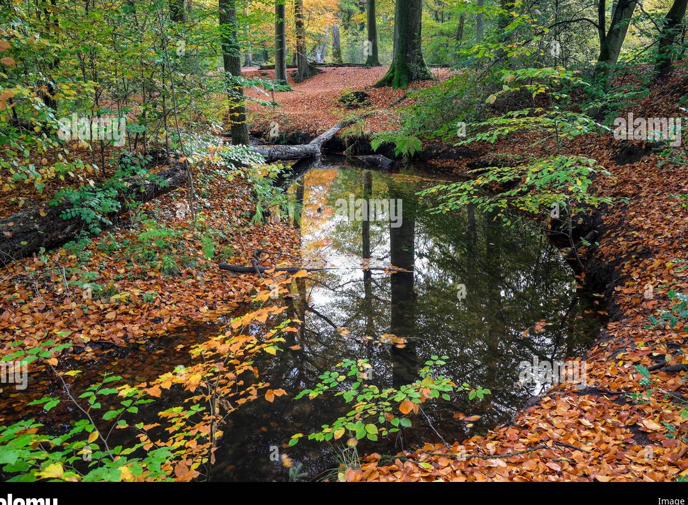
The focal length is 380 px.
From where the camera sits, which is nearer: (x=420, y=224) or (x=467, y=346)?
(x=467, y=346)

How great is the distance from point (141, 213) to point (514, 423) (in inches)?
269

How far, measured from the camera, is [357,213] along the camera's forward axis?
10459 millimetres

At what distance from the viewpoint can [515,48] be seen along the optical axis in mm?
6494

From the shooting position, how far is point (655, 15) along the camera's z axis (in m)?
8.78

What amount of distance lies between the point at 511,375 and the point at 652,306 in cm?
187

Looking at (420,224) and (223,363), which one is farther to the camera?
(420,224)

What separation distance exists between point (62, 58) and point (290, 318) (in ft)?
18.4

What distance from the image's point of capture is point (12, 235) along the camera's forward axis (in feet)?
19.5

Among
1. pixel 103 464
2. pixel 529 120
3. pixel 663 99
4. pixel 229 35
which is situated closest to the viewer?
pixel 103 464

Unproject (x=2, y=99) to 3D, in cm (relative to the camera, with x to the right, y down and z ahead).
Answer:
(-297, -134, 351)

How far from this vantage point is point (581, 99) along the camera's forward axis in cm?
1124

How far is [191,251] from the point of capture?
6.95 metres

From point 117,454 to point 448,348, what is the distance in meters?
3.65

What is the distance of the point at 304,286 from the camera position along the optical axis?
22.6ft

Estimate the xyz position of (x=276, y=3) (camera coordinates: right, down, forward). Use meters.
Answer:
(-1.92, -7.21, 10.99)

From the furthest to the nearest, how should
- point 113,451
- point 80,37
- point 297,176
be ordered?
point 297,176 → point 80,37 → point 113,451

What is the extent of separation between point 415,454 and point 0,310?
540 cm

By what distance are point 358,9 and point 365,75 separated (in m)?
13.3

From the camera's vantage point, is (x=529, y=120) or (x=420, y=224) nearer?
(x=529, y=120)

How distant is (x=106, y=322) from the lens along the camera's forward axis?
5.41m

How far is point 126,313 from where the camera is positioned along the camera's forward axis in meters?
5.60

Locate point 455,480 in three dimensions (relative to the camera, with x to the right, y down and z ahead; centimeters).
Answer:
(81, 166, 279)
